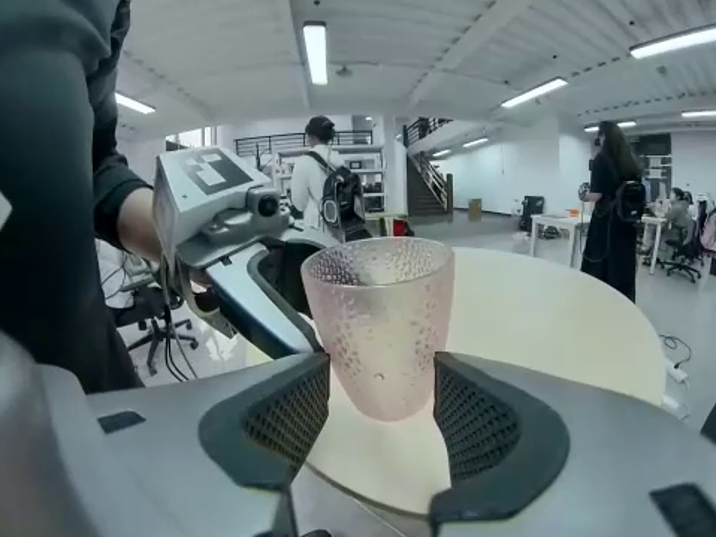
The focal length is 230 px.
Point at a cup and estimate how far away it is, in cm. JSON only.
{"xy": [380, 295], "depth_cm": 9.9}
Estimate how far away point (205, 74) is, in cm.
225.3
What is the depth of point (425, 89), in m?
3.52
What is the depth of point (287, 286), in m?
0.21
